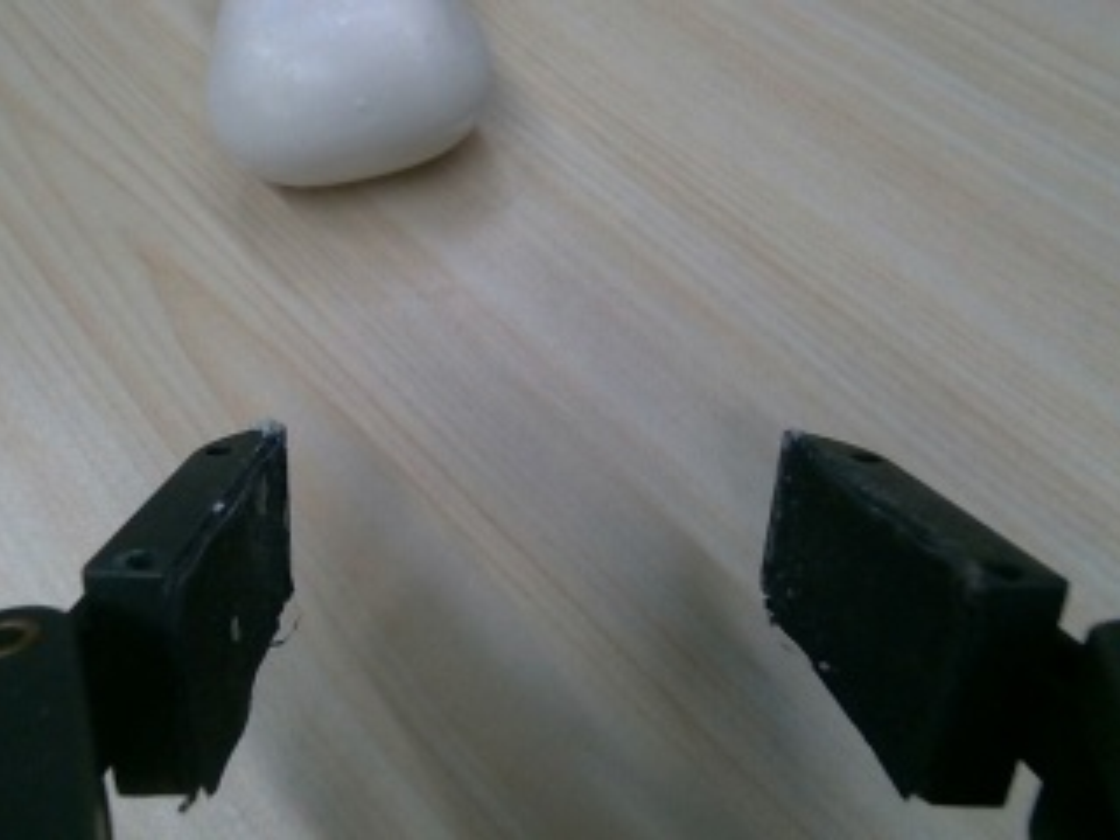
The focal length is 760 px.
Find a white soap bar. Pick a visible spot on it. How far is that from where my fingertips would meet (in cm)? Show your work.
Where the fingertips would meet: at (513, 478), depth ~ 11.2 cm
White soap bar: at (348, 78), depth ~ 12.5 cm
Forward = object depth - fingertip depth = 12.5 - 11.2 = 1.3 cm
Right of the fingertips ~ -2.6 cm
Down from the fingertips ~ -6.5 cm
Distance = sqrt(forward**2 + right**2 + down**2) = sqrt(1.3**2 + (-2.6)**2 + (-6.5)**2) = 7.1 cm
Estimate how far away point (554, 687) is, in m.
0.12
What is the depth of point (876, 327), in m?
0.13
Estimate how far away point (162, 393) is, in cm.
13.7
